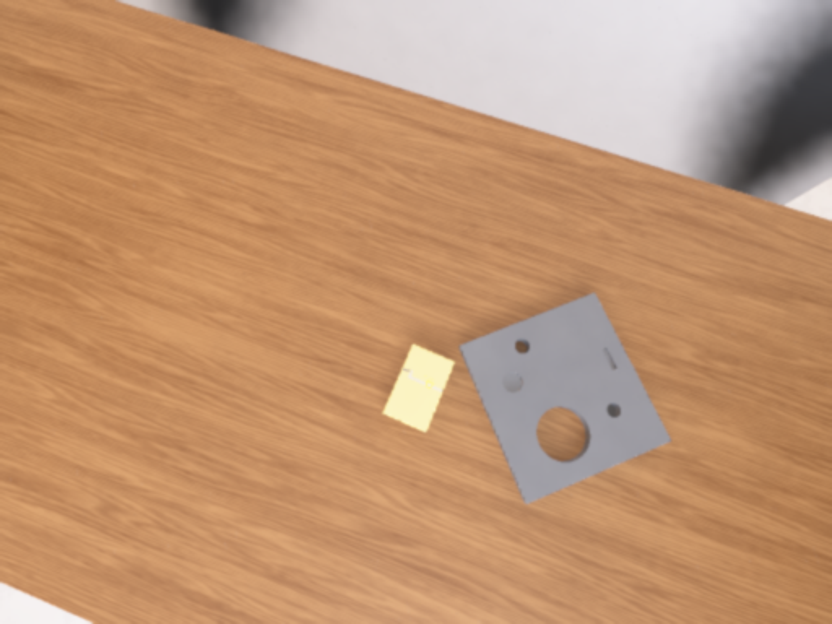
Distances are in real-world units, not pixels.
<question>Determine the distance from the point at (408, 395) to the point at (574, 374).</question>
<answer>approx. 15.8 cm</answer>
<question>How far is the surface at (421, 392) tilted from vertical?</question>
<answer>approx. 90°</answer>
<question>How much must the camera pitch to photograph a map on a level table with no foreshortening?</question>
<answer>approx. 14°</answer>
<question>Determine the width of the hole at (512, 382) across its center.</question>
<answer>approx. 1.9 cm</answer>
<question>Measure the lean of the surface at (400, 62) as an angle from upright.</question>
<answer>approx. 0°</answer>
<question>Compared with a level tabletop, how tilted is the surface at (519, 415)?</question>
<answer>approx. 0°</answer>
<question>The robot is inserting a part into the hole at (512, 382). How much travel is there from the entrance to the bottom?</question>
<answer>approx. 0.3 cm</answer>
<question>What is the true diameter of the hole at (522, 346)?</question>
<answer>approx. 1.5 cm</answer>
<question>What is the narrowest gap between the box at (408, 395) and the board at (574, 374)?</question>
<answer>approx. 1.1 cm</answer>
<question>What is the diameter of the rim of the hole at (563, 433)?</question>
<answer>approx. 4.9 cm</answer>
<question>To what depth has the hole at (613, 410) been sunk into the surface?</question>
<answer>approx. 1.0 cm</answer>
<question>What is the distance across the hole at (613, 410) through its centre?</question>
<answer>approx. 1.3 cm</answer>
